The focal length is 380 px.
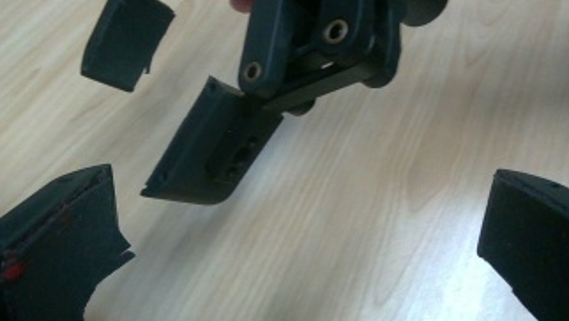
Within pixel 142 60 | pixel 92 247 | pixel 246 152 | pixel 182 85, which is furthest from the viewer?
pixel 182 85

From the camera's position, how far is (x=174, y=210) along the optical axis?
0.735 ft

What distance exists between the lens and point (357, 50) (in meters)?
0.079

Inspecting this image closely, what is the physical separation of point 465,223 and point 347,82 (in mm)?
170

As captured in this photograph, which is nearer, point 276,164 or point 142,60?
point 142,60

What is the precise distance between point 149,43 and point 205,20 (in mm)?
160

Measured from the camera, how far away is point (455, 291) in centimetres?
20.4

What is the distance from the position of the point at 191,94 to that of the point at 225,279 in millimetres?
133

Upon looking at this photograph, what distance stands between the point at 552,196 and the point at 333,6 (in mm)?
58

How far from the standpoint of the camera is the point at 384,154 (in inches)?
9.67

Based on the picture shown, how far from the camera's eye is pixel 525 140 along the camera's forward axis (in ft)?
0.828

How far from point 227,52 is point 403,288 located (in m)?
0.202

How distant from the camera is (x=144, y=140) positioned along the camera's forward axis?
0.249 m

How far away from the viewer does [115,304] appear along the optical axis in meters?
0.197

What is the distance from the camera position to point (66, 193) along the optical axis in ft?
0.225

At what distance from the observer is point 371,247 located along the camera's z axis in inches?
8.46

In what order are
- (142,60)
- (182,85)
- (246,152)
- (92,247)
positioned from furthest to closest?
(182,85) → (142,60) → (246,152) → (92,247)

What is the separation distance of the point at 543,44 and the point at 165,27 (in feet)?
0.912

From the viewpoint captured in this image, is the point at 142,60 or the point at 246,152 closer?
the point at 246,152

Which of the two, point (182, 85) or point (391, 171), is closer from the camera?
point (391, 171)

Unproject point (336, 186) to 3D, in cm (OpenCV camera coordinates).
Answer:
(3.1, 1.6, 23.4)

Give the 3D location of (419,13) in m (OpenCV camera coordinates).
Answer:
(0.059, -0.064, 0.172)

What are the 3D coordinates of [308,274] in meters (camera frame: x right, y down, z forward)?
(0.013, 0.062, 0.207)
